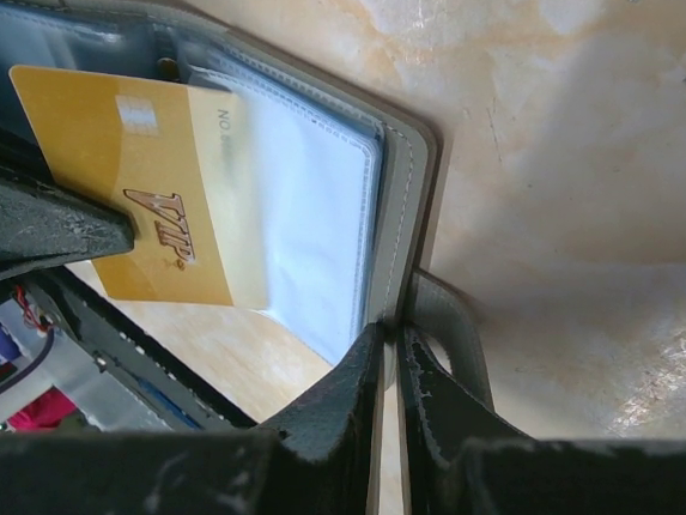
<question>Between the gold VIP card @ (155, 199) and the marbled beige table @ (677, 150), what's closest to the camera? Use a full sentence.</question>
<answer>When the gold VIP card @ (155, 199) and the marbled beige table @ (677, 150) are compared by distance to the camera, the closer is the marbled beige table.</answer>
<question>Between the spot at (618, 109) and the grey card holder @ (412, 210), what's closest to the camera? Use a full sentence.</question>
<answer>When the spot at (618, 109) and the grey card holder @ (412, 210) are compared by distance to the camera, the closer is the spot at (618, 109).</answer>
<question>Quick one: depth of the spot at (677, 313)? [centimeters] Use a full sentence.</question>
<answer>Measured from the camera, the spot at (677, 313) is 8.7cm away.</answer>
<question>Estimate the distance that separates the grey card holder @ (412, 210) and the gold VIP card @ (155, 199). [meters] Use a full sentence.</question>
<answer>A string stretched from the grey card holder @ (412, 210) to the gold VIP card @ (155, 199) would measure 0.079m.</answer>
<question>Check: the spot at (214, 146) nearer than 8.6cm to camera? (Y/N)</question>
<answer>N</answer>
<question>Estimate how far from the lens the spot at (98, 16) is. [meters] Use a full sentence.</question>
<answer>The depth of the spot at (98, 16) is 0.132m.</answer>
